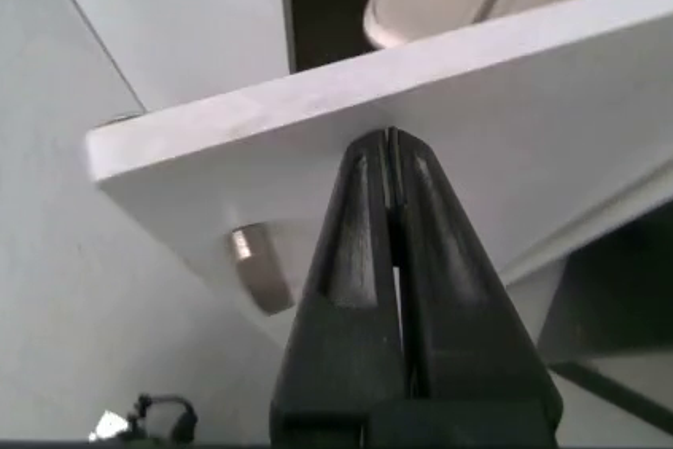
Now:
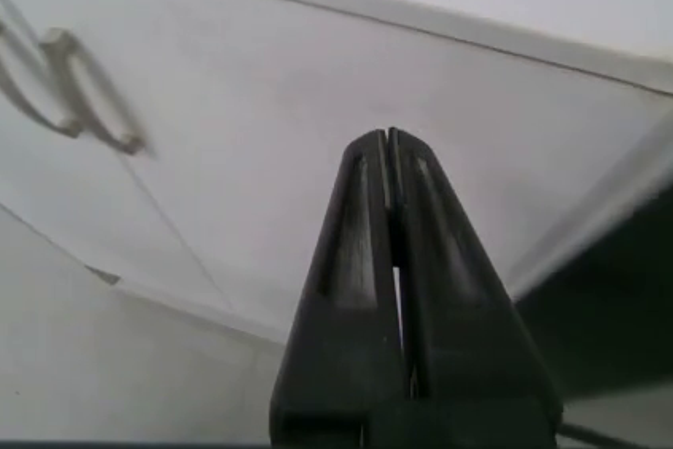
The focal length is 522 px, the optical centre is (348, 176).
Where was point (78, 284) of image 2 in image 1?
hidden
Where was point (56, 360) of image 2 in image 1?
[122, 225]
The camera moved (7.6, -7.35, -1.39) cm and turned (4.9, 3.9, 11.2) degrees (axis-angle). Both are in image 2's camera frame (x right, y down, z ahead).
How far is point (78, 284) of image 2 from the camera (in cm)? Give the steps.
In image 1: hidden, so can't triangulate
Depth by eye ≈ 97.6 cm
